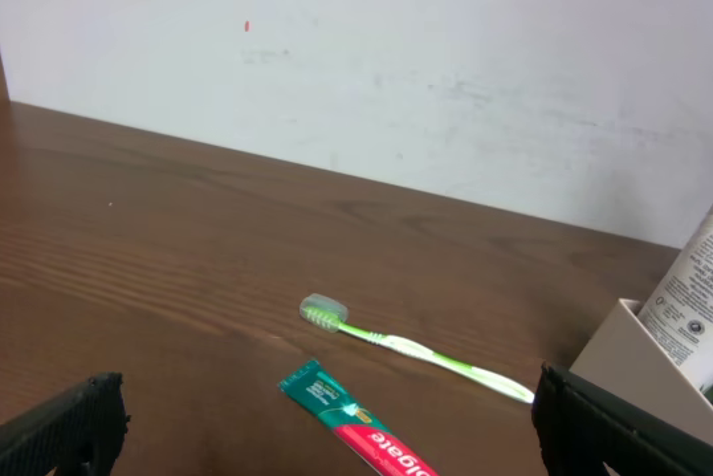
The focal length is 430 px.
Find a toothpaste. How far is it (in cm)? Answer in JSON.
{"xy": [310, 386], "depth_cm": 29.0}
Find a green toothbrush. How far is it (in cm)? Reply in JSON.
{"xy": [322, 310], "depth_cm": 35.4}
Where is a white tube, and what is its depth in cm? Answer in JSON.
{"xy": [691, 313], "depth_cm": 24.3}
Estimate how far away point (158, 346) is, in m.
0.31
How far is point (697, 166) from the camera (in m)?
0.55
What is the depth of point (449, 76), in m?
0.54
